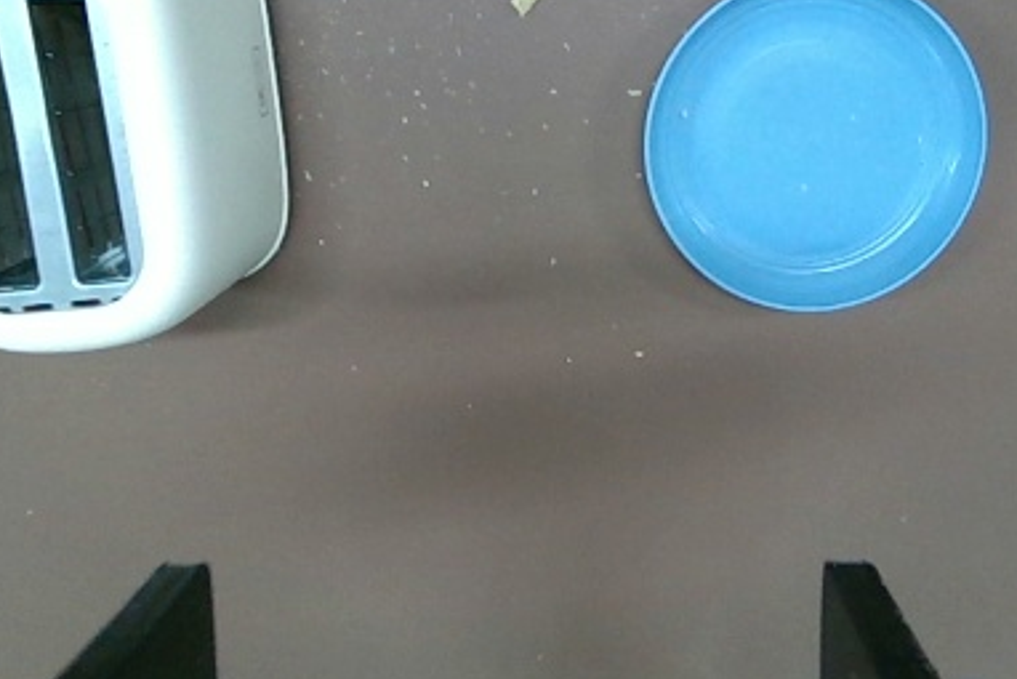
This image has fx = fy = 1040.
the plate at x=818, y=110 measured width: 8 in.
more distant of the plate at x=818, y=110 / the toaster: The plate.
